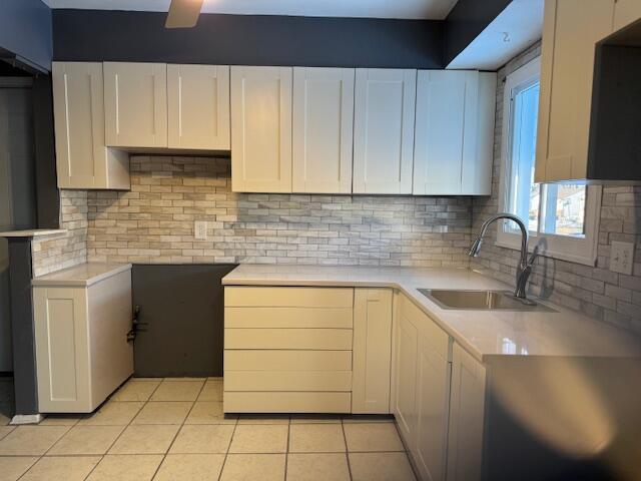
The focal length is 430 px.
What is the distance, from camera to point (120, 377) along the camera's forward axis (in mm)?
2848

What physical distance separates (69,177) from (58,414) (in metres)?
1.41

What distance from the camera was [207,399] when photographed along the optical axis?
9.00 ft

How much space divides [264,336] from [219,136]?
1.24 metres

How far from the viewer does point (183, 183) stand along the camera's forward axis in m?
3.00

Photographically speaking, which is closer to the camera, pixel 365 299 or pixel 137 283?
pixel 365 299

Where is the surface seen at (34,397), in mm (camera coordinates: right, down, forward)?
(-1628, 893, 2434)

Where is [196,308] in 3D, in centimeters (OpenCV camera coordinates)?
(-88, 48, 304)

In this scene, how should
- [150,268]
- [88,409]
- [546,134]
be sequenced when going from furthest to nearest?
[150,268] → [88,409] → [546,134]

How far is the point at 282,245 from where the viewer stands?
3.02 metres

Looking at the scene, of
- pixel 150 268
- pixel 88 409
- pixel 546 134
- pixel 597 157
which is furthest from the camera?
pixel 150 268

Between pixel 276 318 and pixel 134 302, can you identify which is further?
pixel 134 302

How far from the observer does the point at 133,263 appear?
301 centimetres

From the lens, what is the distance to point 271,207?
301 centimetres

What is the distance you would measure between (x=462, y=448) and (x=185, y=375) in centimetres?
218

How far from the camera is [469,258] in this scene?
9.99 feet

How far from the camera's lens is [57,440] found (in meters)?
2.28

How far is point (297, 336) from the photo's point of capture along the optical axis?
2475 mm

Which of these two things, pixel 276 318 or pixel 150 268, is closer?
pixel 276 318

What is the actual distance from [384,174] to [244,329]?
1.27 metres

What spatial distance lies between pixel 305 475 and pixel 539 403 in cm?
121

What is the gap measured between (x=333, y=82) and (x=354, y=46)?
28 cm

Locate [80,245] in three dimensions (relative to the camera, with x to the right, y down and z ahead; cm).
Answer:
(-163, 3, 291)
